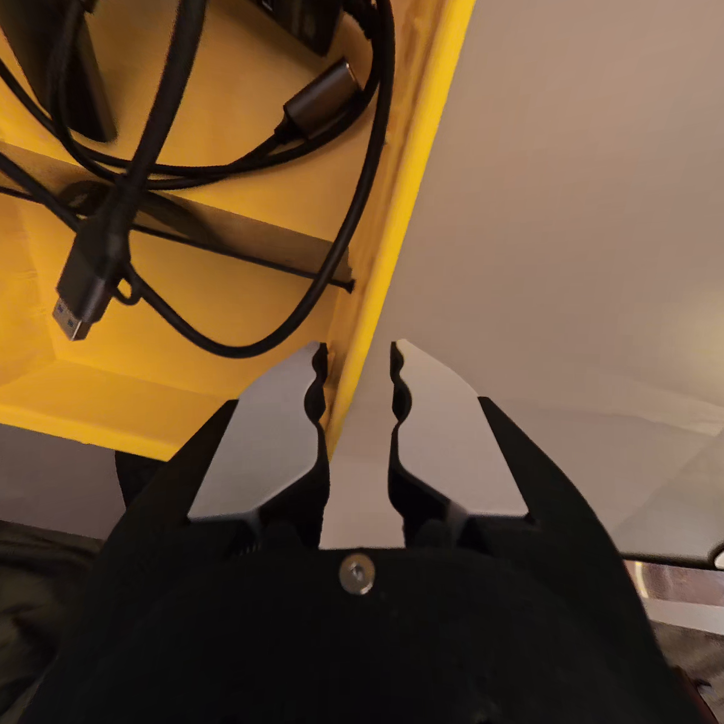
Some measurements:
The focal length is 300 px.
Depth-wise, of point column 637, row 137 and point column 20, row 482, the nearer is point column 637, row 137.
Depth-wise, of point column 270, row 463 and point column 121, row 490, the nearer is point column 270, row 463.
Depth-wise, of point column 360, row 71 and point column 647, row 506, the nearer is point column 360, row 71.
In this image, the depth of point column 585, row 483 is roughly 9.8 in.
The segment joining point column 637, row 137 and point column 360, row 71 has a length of 5.2 in.
